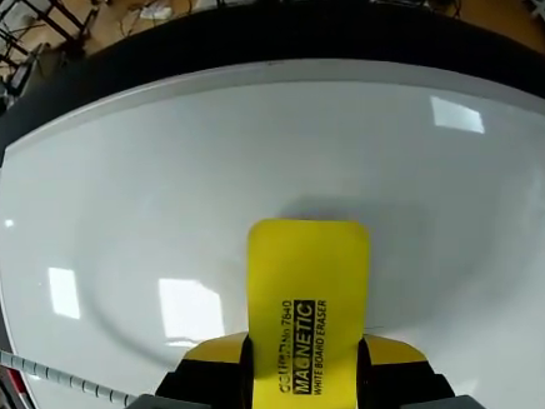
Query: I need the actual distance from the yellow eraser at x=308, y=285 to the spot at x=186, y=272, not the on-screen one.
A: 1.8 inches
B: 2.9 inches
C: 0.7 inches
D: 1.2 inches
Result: B
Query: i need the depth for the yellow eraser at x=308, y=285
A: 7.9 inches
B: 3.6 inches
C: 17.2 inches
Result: B
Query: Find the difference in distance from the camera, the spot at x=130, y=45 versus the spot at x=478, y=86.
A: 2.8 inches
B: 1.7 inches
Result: B
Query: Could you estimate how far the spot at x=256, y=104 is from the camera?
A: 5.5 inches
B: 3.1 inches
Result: A
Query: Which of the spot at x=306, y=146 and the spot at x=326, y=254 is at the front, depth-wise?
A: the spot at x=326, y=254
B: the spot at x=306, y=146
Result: A
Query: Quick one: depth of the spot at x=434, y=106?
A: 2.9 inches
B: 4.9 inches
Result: B
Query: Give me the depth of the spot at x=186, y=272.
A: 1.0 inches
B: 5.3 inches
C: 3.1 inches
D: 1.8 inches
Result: B
